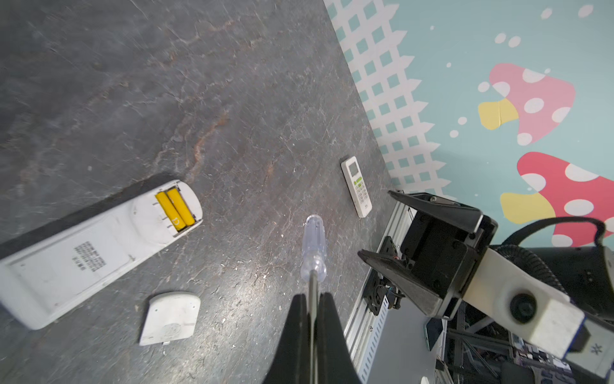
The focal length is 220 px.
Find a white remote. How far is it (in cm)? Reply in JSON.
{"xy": [350, 167], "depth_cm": 51.7}
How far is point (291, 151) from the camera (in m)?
0.40
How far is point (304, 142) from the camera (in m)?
0.43
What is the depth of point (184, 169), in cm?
26.4
